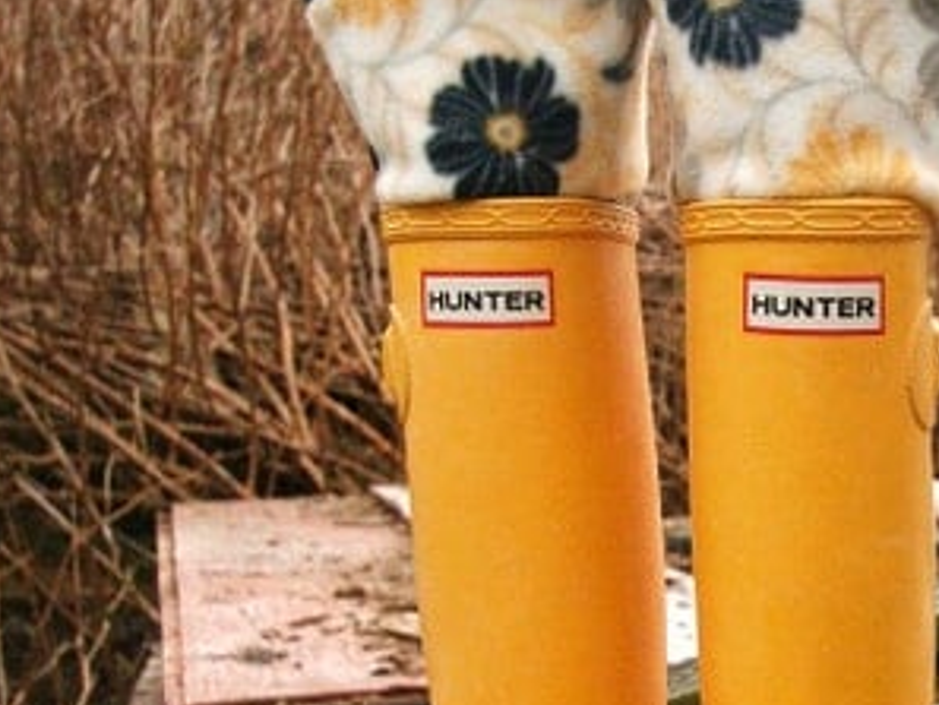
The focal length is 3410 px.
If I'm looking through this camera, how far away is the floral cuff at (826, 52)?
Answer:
48.4 in
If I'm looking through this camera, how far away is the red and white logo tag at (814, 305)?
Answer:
49.1 in
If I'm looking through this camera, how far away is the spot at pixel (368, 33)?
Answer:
50.4 in
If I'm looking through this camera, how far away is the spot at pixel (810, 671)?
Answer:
49.9 in
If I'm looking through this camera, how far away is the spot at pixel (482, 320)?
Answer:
50.9 in
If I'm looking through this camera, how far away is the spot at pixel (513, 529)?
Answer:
51.6 in
